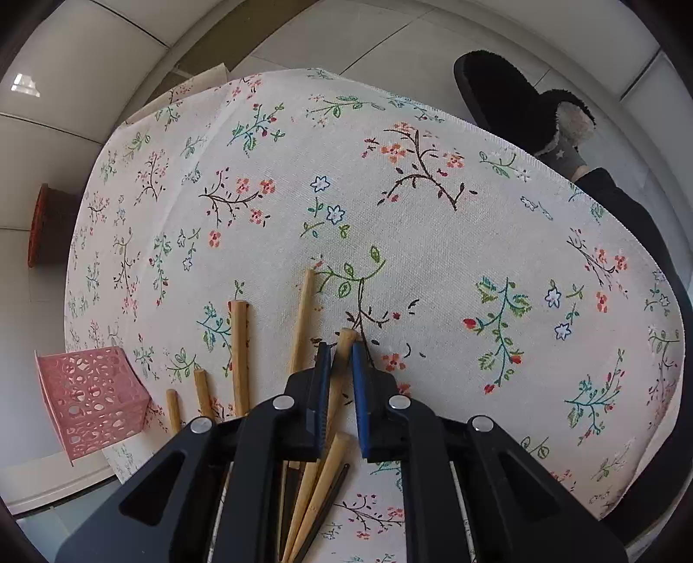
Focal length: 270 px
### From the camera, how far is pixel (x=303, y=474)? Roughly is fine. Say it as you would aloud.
Thirteen centimetres.

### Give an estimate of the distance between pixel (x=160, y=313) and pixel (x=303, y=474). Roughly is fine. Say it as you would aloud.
Fifteen centimetres.

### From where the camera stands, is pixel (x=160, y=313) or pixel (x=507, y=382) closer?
Pixel (x=507, y=382).

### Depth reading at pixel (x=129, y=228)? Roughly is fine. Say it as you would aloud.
Eighteen centimetres.

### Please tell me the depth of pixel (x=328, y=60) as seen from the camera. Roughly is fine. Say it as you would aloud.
Forty centimetres.

